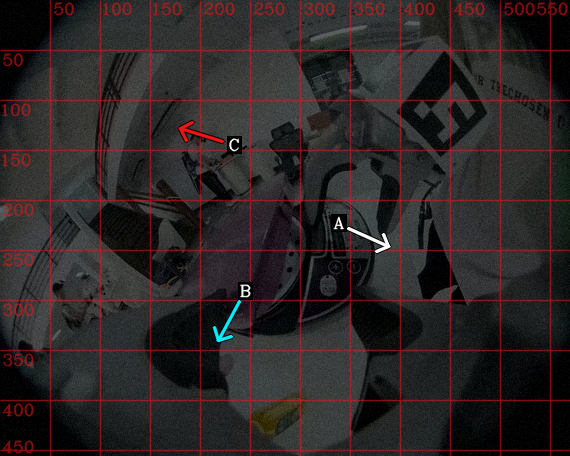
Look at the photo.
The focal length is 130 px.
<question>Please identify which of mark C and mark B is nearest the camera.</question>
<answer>Mark B</answer>
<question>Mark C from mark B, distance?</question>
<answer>373.9 cm</answer>
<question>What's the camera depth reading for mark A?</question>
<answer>31.1 cm</answer>
